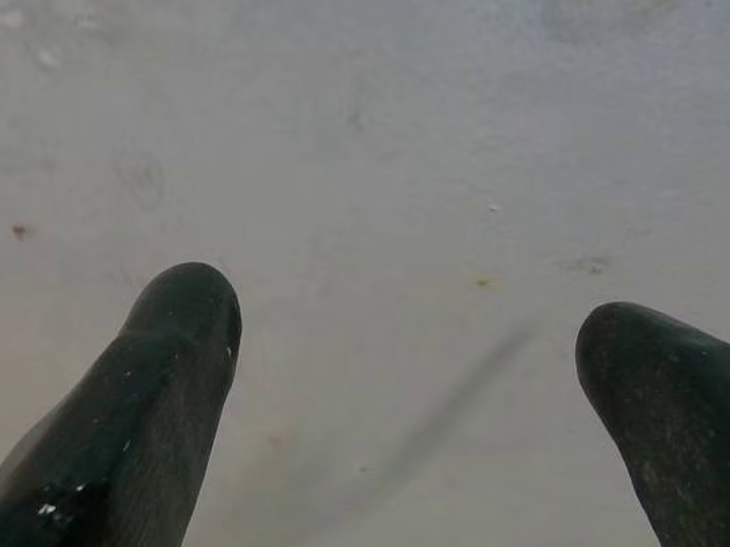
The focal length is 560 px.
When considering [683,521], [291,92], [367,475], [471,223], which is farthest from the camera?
[367,475]

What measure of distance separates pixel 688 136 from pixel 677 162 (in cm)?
1.5

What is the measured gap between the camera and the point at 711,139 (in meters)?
0.291

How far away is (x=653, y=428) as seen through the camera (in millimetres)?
77

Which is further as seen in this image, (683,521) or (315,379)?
(315,379)

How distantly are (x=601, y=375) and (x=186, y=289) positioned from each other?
0.235ft

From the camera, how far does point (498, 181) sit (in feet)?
1.049

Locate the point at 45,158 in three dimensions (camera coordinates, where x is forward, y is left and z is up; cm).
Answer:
(34.3, 19.7, 7.1)

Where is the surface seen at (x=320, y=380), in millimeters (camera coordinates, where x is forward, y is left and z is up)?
(444, 35, -87)

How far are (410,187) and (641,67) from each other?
136 mm

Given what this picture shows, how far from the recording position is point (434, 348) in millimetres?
409

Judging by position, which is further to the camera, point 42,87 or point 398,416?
point 398,416

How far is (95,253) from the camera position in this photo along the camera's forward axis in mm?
387

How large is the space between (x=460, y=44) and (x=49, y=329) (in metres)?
0.379

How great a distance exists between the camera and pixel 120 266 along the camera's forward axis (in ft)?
1.288

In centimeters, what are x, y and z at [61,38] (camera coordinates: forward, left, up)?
(29.6, 16.1, 12.4)

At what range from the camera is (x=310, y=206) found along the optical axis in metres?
0.344

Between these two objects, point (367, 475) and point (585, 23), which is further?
point (367, 475)

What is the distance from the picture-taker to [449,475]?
0.509m

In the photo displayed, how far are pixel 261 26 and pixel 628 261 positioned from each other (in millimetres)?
257

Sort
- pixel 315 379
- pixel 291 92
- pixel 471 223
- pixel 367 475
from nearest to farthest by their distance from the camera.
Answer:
pixel 291 92, pixel 471 223, pixel 315 379, pixel 367 475

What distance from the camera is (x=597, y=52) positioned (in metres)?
0.272

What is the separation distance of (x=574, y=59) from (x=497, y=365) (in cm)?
22.5
